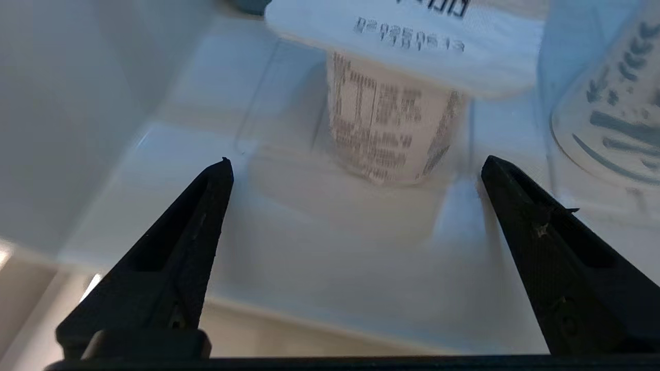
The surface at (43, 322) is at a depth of sixteen centimetres.
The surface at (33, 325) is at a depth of sixteen centimetres.
